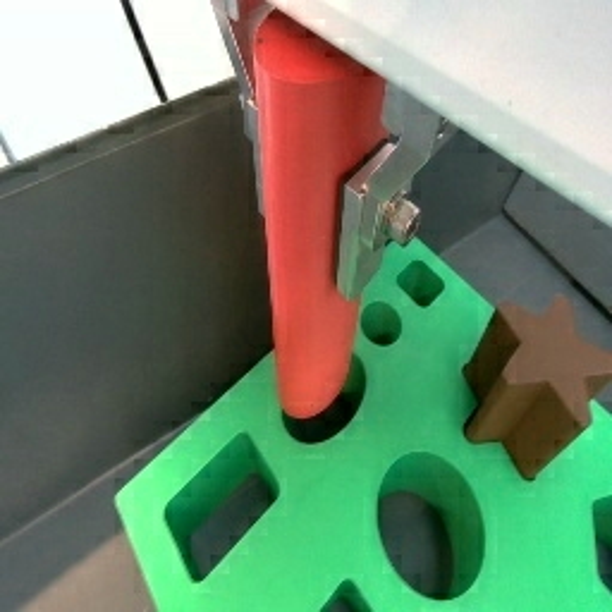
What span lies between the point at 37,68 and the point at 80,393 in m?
0.146

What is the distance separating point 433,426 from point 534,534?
5.8 centimetres

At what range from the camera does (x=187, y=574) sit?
6.85 inches

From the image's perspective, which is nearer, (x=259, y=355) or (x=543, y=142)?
(x=543, y=142)

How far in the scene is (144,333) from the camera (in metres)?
0.225

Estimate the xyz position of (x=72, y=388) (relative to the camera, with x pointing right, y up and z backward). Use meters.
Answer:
(-0.131, -0.036, -0.215)

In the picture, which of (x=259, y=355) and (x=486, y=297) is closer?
(x=259, y=355)

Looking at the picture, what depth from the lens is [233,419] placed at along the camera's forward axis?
0.210 metres

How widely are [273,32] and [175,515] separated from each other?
0.181m

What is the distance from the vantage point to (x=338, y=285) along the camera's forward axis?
149 mm

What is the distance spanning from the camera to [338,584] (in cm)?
17.1

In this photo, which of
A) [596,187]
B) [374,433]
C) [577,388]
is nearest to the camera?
[596,187]

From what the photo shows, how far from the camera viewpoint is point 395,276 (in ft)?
0.843

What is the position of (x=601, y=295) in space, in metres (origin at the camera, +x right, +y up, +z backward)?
(0.247, 0.007, -0.301)

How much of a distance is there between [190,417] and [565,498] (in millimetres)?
225

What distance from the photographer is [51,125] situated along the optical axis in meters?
0.232

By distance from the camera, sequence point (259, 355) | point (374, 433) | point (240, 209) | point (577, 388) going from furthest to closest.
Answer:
point (259, 355)
point (240, 209)
point (374, 433)
point (577, 388)

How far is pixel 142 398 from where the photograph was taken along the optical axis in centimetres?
23.9

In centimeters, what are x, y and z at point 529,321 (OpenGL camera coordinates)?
(11.0, -0.6, -17.7)

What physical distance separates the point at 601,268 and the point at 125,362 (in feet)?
1.193

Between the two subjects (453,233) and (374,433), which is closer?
(374,433)

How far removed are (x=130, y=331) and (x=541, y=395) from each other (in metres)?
0.217

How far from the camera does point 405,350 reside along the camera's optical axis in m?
0.230
